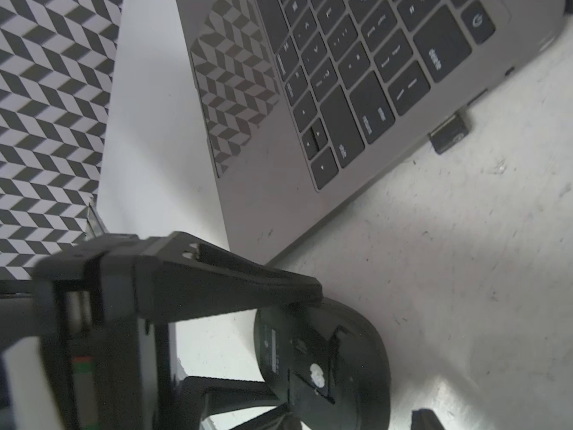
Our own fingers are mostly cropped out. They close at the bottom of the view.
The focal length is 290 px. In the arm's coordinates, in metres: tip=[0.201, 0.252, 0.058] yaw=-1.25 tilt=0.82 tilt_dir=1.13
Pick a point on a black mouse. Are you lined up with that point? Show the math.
Black mouse: at (348, 367)
Where the gripper would land if it went straight down: (379, 385)
Error right in the picture ≈ -0.010 m
Error up in the picture ≈ 0.007 m
Picture right, in the arm's axes = (cos(yaw), sin(yaw)) = (cos(-1.25), sin(-1.25)) = (0.315, -0.949)
Picture up, in the arm's axes = (-sin(yaw), cos(yaw)) = (0.949, 0.315)
Move = error right × picture right + error up × picture up = -0.010 × (0.315, -0.949) + 0.007 × (0.949, 0.315) = (0.003, 0.012) m
Goal = tip + move = (0.201, 0.252) + (0.003, 0.012) = (0.204, 0.264) m
Length of the move = √(0.003² + 0.012²) = 0.012 m
Lined up (within 0.02 m)? 0.012 < 0.02, so yes
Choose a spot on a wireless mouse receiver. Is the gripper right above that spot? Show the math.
Wireless mouse receiver: at (452, 132)
Where the gripper would land if it went straight down: (379, 385)
Error right in the picture ≈ 0.030 m
Error up in the picture ≈ 0.097 m
Picture right, in the arm's axes = (cos(yaw), sin(yaw)) = (cos(-1.25), sin(-1.25)) = (0.315, -0.949)
Picture up, in the arm's axes = (-sin(yaw), cos(yaw)) = (0.949, 0.315)
Move = error right × picture right + error up × picture up = 0.030 × (0.315, -0.949) + 0.097 × (0.949, 0.315) = (0.102, 0.002) m
Goal = tip + move = (0.201, 0.252) + (0.102, 0.002) = (0.303, 0.254) m
Length of the move = √(0.102² + 0.002²) = 0.102 m
Lined up (within 0.02 m)? 0.102 ≥ 0.02, so no
